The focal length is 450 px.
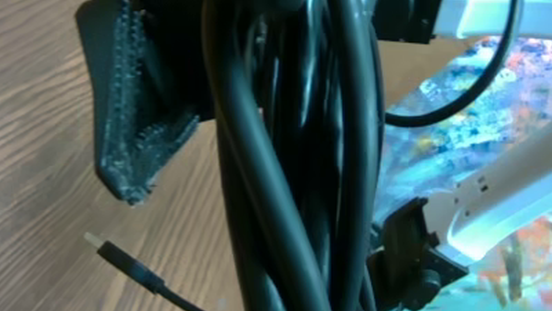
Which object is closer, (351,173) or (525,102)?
(351,173)

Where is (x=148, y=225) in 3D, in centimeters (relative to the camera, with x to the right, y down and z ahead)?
(-11.4, 6.3, 41.8)

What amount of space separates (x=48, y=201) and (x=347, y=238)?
354 millimetres

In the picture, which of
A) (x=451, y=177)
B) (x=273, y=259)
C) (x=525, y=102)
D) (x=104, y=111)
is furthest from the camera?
(x=451, y=177)

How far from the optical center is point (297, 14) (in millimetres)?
68

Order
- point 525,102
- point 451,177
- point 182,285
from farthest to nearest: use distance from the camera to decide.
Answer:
point 451,177
point 525,102
point 182,285

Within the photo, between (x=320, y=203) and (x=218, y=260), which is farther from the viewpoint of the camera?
(x=218, y=260)

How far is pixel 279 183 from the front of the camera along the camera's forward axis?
0.062 metres

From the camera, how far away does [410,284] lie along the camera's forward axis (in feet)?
1.389

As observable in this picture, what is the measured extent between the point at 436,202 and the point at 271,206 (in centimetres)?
39.5

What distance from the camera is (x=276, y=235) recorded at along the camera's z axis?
0.203ft

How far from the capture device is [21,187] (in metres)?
0.361

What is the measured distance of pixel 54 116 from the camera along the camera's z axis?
0.417 m

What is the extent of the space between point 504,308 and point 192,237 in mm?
1140

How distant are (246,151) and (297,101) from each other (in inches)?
0.53

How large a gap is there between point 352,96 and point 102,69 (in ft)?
0.367

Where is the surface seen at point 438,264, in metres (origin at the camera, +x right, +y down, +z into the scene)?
(0.153, 0.103, 0.411)

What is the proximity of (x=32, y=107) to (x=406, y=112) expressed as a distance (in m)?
0.776

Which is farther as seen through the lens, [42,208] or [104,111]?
[42,208]

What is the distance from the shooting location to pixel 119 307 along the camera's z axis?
1.178ft

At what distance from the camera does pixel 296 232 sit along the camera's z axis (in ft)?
0.205

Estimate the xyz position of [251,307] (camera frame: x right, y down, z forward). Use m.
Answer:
(-0.003, 0.021, 0.064)

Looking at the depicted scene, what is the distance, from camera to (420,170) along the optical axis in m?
1.061
